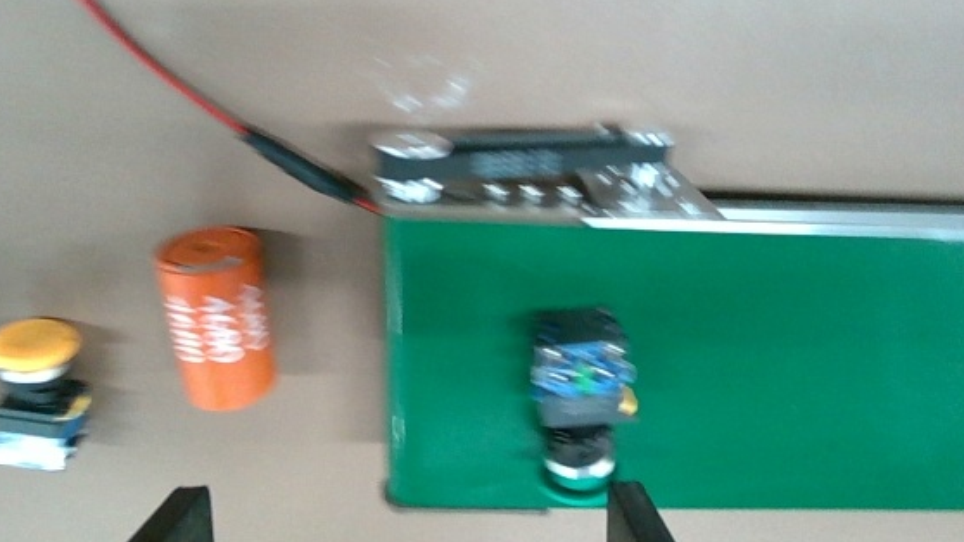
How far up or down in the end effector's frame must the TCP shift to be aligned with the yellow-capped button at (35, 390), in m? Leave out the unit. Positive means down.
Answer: 0.026
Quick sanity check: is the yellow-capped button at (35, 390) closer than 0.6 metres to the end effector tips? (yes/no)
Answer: Yes
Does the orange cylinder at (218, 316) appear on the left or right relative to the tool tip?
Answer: left
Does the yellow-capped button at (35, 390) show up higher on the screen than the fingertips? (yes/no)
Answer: Yes
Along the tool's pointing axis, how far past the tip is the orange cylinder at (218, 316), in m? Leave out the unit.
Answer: 0.143
